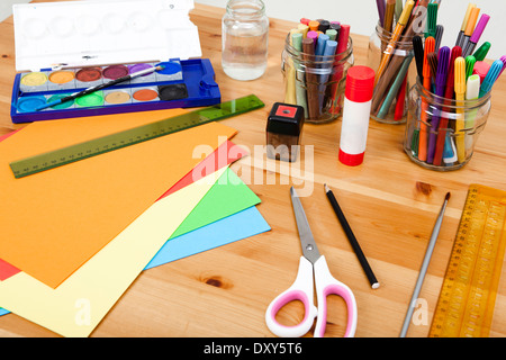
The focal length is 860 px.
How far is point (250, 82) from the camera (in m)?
1.008
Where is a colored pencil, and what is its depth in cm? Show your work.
Position in the image: (352, 239)
Opposite edges: (325, 183), (376, 288)
Size in the image = sqrt((376 - 325)**2 + (288 - 183)**2) = 117 px
True size ~ 10.7 cm
Depth = focal length * true size / size in the image = 860 * 10.7 / 117 = 78.6 cm
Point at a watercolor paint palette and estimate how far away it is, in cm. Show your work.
Position in the image: (116, 97)
Opposite edges: (12, 99), (215, 83)
Size in the image = sqrt((215 - 12)**2 + (99 - 83)**2) = 204 px
True size ~ 22.8 cm
Depth = focal length * true size / size in the image = 860 * 22.8 / 204 = 96.1 cm
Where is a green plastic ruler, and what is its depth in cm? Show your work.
Position in the image: (132, 135)
Opposite edges: (12, 171), (260, 101)
Size in the image = sqrt((260 - 12)**2 + (171 - 101)**2) = 258 px
True size ~ 27.3 cm
Depth = focal length * true size / size in the image = 860 * 27.3 / 258 = 91.0 cm
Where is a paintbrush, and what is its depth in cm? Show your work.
Position in the image: (100, 87)
Opposite edges: (35, 109), (163, 65)
Size in the image = sqrt((163 - 35)**2 + (109 - 65)**2) = 135 px
True size ~ 15.1 cm
Depth = focal length * true size / size in the image = 860 * 15.1 / 135 = 96.2 cm
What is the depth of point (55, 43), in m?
0.993
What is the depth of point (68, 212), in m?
0.823
